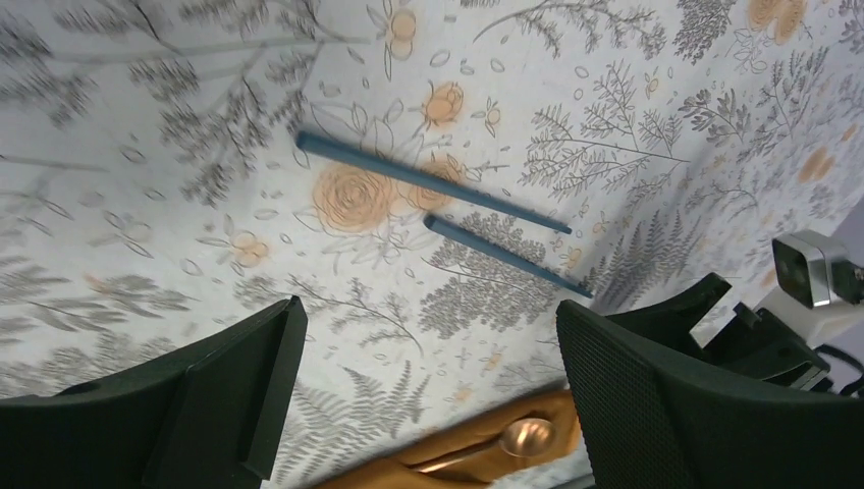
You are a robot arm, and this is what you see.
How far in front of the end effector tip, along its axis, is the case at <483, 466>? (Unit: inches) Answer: 0.8 in
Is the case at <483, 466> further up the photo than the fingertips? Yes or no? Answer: no
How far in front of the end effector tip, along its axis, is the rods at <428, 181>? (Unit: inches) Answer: 3.1 in
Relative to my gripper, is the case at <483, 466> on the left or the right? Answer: right
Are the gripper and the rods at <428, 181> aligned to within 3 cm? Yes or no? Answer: yes
